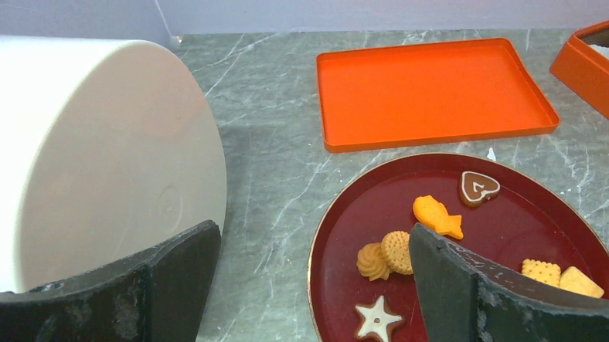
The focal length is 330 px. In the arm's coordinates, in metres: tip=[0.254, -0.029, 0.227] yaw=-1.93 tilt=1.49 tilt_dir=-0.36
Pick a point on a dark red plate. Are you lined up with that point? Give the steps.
Dark red plate: pixel (524, 225)
Spot straight below the gripper: (326, 327)
Error right in the picture ≈ 0.222 m
Error up in the picture ≈ 0.110 m
Picture right, in the arm's axes = (cos(yaw), sin(yaw)) = (cos(-1.93), sin(-1.93)) = (-0.352, -0.936)
Picture up, in the arm's axes = (-sin(yaw), cos(yaw)) = (0.936, -0.352)
Move = error right · picture right + error up · picture up = 0.222 · (-0.352, -0.936) + 0.110 · (0.936, -0.352) = (0.025, -0.247) m
Goal = tip + move = (0.254, -0.029) + (0.025, -0.247) = (0.279, -0.276) m
Length of the move = √(0.025² + (-0.247)²) = 0.248 m
Lined up (within 0.02 m)? 0.248 ≥ 0.02, so no
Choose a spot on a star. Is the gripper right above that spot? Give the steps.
Star: pixel (381, 320)
Spot straight below the gripper: (326, 327)
Error right in the picture ≈ 0.052 m
Error up in the picture ≈ 0.006 m
Picture right, in the arm's axes = (cos(yaw), sin(yaw)) = (cos(-1.93), sin(-1.93)) = (-0.352, -0.936)
Picture up, in the arm's axes = (-sin(yaw), cos(yaw)) = (0.936, -0.352)
Move = error right · picture right + error up · picture up = 0.052 · (-0.352, -0.936) + 0.006 · (0.936, -0.352) = (-0.013, -0.051) m
Goal = tip + move = (0.254, -0.029) + (-0.013, -0.051) = (0.241, -0.080) m
Length of the move = √((-0.013)² + (-0.051)²) = 0.053 m
Lined up (within 0.02 m)? 0.053 ≥ 0.02, so no
